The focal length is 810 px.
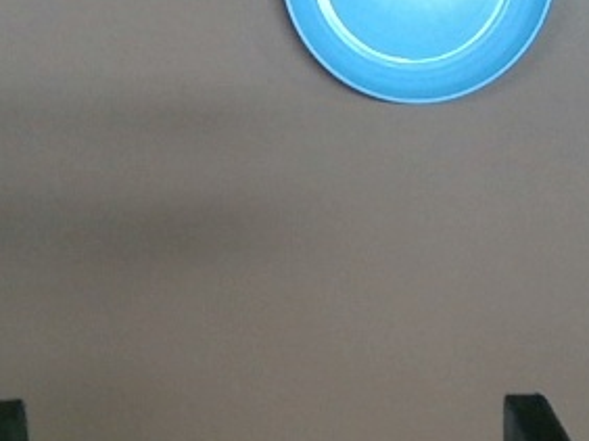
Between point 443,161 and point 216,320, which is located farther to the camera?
point 216,320

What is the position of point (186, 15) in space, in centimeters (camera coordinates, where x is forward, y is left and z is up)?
(59.6, 8.0, 15.4)

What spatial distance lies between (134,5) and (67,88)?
0.271 ft

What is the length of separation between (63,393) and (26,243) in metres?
0.127

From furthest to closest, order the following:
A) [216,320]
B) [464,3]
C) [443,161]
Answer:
[216,320] → [443,161] → [464,3]

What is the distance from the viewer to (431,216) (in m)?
0.629

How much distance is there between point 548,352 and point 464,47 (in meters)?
0.253

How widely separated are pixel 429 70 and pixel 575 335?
0.244 metres

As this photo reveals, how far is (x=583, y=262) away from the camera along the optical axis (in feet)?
2.076

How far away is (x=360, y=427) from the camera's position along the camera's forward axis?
67.6 centimetres

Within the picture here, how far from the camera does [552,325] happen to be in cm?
64.7

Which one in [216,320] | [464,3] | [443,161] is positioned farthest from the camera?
[216,320]

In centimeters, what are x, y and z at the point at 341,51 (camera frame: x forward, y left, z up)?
(58.6, -3.5, 12.5)

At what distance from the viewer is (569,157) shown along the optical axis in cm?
61.2

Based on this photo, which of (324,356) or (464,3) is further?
(324,356)

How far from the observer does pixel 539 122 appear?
0.605m

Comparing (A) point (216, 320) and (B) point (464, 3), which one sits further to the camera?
(A) point (216, 320)

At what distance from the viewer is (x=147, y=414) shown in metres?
0.681

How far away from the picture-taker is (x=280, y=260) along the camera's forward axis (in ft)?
2.110

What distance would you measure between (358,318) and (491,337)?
10.7 centimetres

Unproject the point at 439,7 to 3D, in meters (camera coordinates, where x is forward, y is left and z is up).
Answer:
(0.581, -0.108, 0.158)

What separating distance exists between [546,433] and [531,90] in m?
0.502

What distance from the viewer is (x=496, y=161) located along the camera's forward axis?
2.017 feet
